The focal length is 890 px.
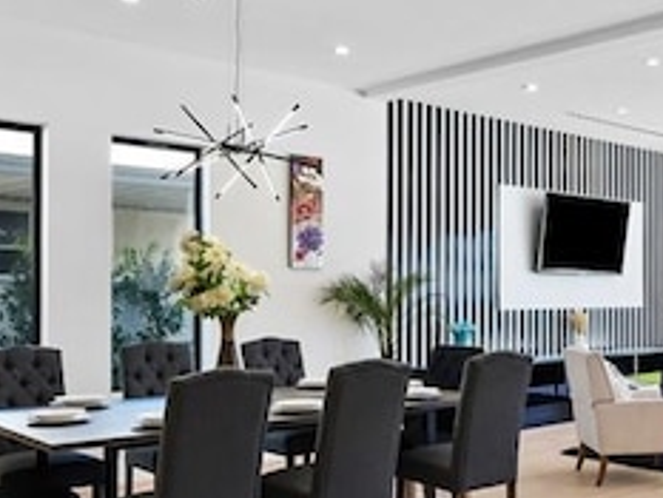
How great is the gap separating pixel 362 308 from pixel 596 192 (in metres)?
3.78

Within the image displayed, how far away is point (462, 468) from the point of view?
13.2 feet

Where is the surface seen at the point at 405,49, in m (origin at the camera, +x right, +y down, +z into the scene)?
(0.55, -1.39, 6.30)

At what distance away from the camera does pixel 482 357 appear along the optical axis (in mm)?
4161

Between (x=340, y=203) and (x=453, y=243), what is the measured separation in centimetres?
140

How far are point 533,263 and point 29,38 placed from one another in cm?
510

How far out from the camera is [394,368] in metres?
3.74

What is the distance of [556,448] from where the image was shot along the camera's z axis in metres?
7.01

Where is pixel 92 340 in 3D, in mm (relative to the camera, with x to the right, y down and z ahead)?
(-1503, 609, 6260)

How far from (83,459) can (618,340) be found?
7.23 meters

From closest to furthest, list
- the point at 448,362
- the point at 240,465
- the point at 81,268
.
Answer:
the point at 240,465 → the point at 448,362 → the point at 81,268

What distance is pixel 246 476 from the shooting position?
135 inches

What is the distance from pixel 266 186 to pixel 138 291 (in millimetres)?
1300

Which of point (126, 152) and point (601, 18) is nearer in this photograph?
point (601, 18)

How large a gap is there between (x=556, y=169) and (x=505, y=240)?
1145 mm

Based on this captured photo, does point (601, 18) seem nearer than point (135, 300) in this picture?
Yes

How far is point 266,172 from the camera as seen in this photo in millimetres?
6585

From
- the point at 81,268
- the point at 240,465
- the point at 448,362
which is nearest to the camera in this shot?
the point at 240,465

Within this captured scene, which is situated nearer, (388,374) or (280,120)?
(388,374)

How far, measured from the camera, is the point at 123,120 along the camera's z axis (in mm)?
6477

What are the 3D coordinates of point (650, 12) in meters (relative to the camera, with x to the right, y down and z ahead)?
(1.97, -1.47, 5.28)

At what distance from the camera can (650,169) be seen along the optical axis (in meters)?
10.4

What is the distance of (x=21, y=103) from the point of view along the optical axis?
613cm
